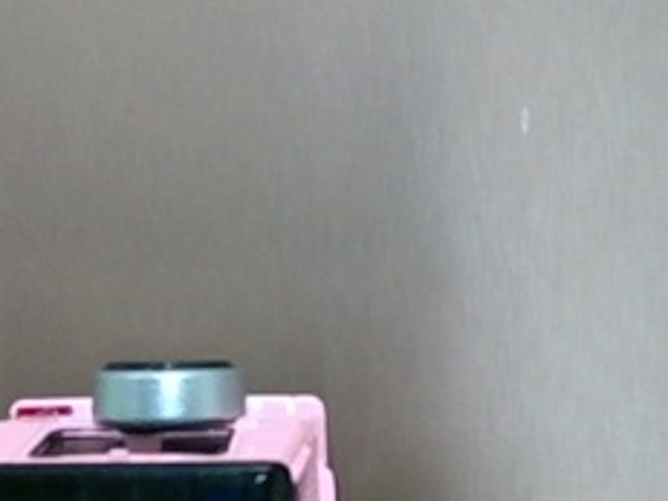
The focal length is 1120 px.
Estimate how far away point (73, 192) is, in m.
0.19
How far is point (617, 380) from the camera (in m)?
0.17
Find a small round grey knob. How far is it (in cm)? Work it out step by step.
Position in the image: (134, 395)
Opposite edges: (93, 396), (244, 396)
Size in pixels = 244 - 93 = 151 px
Real size ≈ 2.0 cm
Depth = focal length * real size / size in pixels = 1120 * 2.0 / 151 = 14.8 cm
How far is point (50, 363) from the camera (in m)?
0.18
